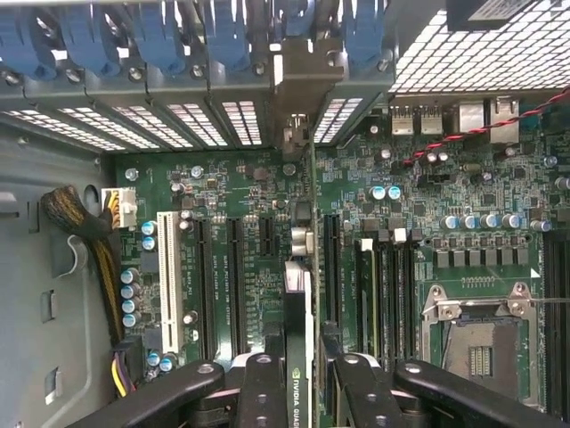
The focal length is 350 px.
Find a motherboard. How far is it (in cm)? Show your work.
Pixel: (430, 245)
Opposite edges: (122, 263), (549, 263)
Size in the image = 549 - 122 = 427 px
Actual size ≈ 27.5 cm
Depth = focal length × actual size / size in the image = 350 × 27.5 / 427 = 22.5 cm
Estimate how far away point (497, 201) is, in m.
0.225
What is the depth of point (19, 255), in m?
0.147
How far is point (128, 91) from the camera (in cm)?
11.5
